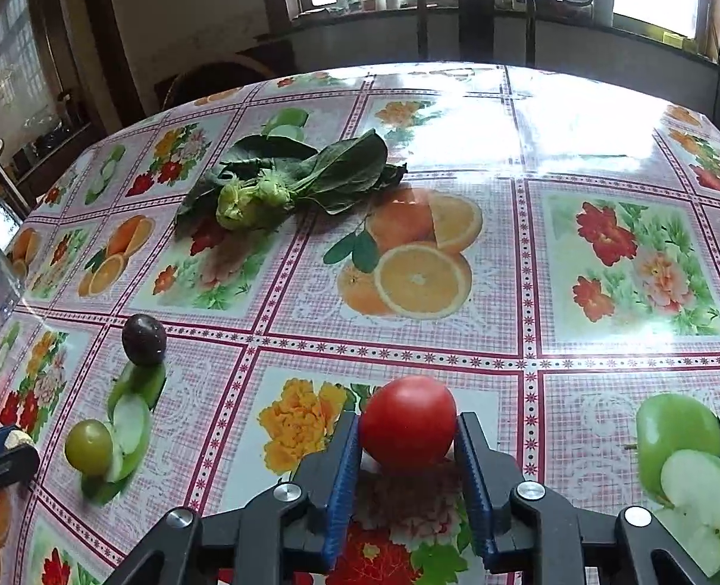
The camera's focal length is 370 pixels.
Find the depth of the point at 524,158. It's 8.3 in away.
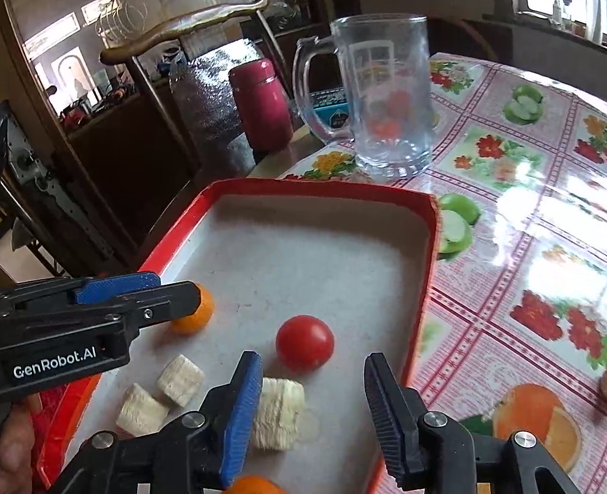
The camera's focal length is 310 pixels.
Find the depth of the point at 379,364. It's 4.1 in away.
